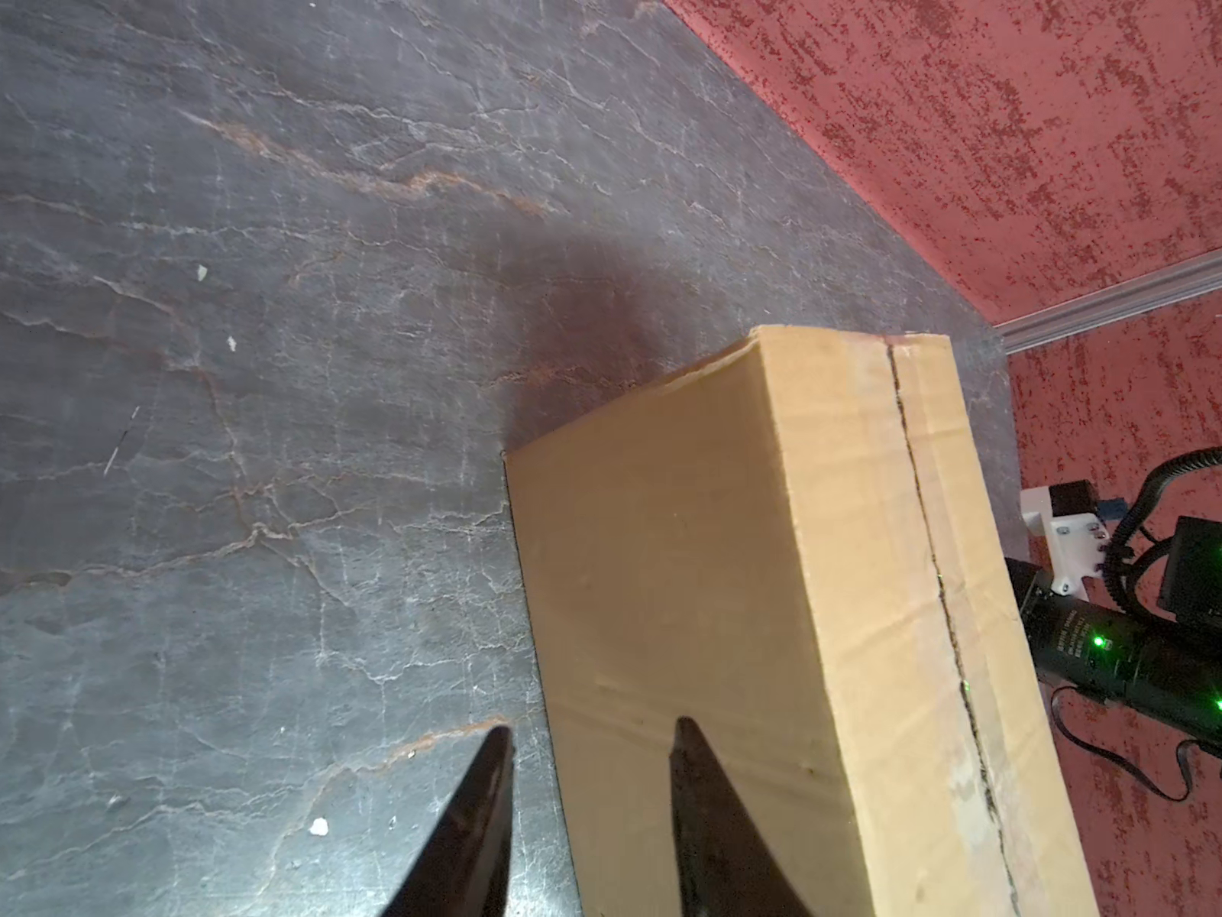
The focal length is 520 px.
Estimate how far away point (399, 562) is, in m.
0.233
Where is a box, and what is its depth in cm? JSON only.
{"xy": [738, 594], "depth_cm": 15.2}
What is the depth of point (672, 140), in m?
0.402
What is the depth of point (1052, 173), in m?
0.550
